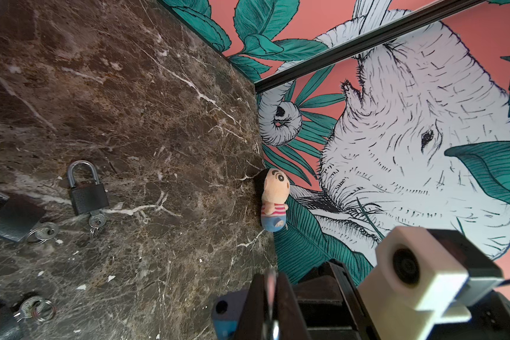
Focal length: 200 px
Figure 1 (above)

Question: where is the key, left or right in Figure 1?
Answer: left

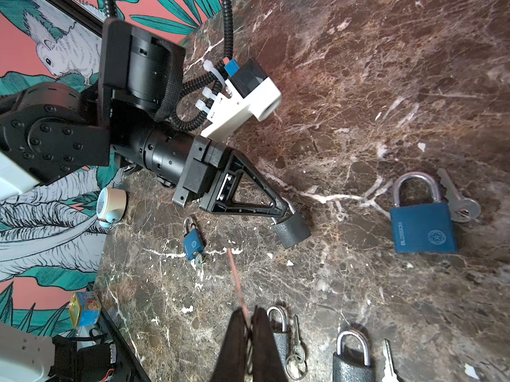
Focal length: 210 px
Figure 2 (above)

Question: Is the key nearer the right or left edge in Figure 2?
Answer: right

